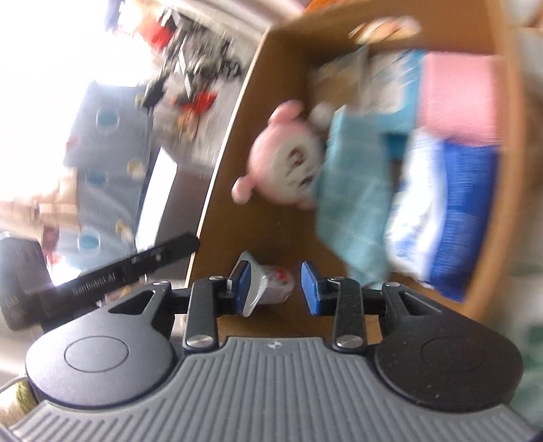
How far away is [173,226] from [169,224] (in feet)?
0.06

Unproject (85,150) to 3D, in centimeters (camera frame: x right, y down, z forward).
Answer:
(-156.2, -46.9, 164.1)

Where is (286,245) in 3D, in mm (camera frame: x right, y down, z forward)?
(17, 53, 352)

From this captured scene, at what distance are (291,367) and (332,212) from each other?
0.798 ft

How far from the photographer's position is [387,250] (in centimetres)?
22.6

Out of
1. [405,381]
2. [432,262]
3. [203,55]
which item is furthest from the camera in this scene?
[203,55]

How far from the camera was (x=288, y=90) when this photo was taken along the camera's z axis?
33.3 cm

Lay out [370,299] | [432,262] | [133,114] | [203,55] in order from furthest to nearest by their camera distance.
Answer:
[133,114] → [203,55] → [432,262] → [370,299]

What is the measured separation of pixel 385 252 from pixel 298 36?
28.8 cm

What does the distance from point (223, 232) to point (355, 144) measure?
0.647 feet

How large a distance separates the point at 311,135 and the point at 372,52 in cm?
14.0

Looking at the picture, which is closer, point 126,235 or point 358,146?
point 358,146

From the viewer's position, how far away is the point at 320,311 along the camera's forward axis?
0.304 feet

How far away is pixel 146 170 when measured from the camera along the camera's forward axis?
1951 mm

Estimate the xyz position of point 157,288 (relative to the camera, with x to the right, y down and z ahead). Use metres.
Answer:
(-0.043, 0.030, 0.083)

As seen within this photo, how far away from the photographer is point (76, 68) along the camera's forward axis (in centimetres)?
151.7

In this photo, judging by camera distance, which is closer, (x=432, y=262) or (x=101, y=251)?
(x=432, y=262)

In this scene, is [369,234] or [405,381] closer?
[405,381]

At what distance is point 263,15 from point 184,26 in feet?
1.95

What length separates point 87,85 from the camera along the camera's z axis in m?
1.52

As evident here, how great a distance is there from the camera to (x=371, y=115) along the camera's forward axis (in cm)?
26.6

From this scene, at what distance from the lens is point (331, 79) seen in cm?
30.4

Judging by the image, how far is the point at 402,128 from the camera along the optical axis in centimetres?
23.6
